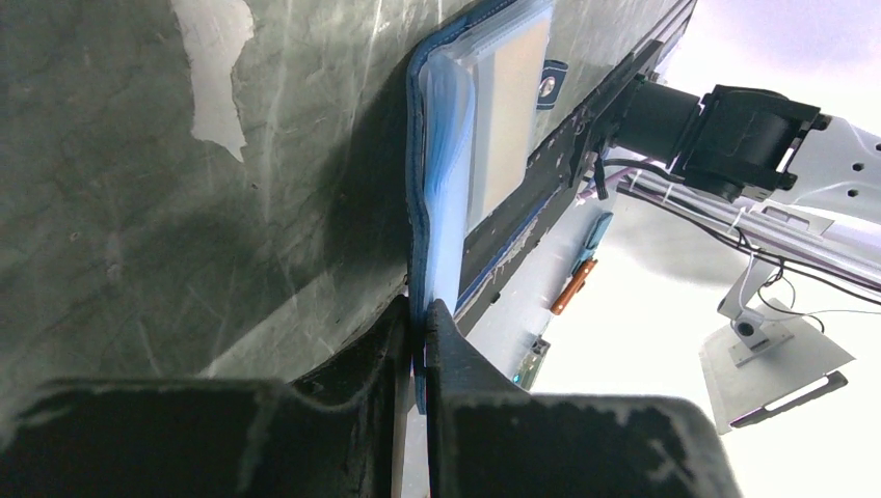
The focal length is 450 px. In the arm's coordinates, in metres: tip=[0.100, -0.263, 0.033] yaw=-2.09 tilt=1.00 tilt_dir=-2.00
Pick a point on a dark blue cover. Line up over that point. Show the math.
Dark blue cover: pixel (420, 228)
Going straight down, the gripper lands at: (347, 264)
Offset right in the image ≈ 0.006 m
Offset up in the image ≈ 0.028 m
Image right, in the arm's axes = (cos(yaw), sin(yaw)) = (cos(-2.09), sin(-2.09)) = (-0.496, -0.868)
Image up, in the arm's axes = (-sin(yaw), cos(yaw)) = (0.868, -0.496)
Move = offset right · image right + offset up · image up = 0.006 · (-0.496, -0.868) + 0.028 · (0.868, -0.496) = (0.021, -0.019) m
Goal = tip + move = (0.100, -0.263) + (0.021, -0.019) = (0.121, -0.282) m
Distance to move = √(0.021² + (-0.019)²) = 0.028 m
Lined up before moving (within 0.02 m)? 0.028 ≥ 0.02, so no
